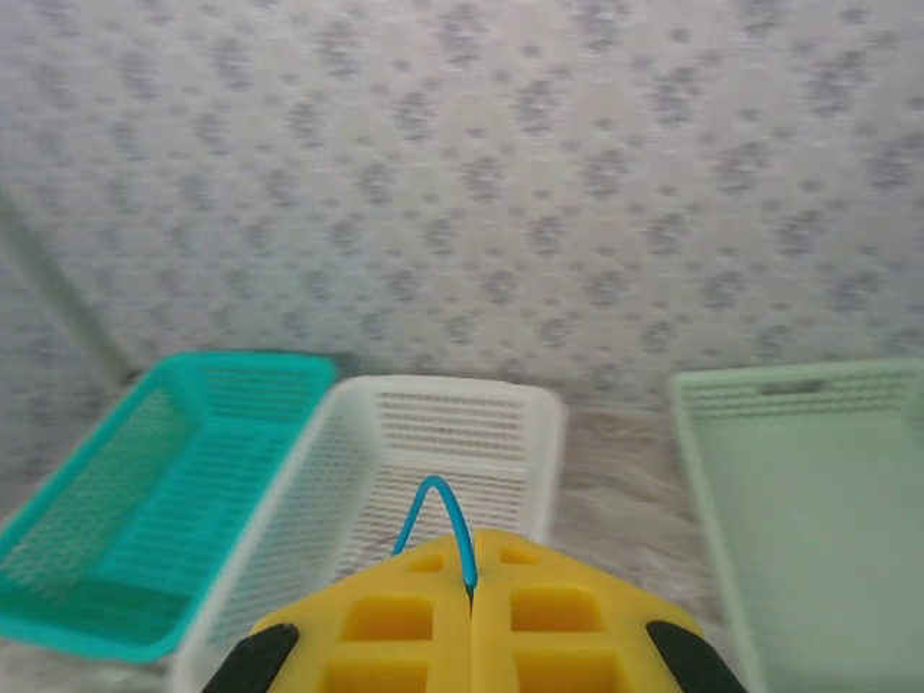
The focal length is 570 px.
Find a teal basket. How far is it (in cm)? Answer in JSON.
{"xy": [113, 555], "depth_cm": 63.5}
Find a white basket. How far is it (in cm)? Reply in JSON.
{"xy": [328, 519], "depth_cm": 59.1}
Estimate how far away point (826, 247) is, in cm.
51.2
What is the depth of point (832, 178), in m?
0.472
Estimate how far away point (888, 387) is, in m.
0.592
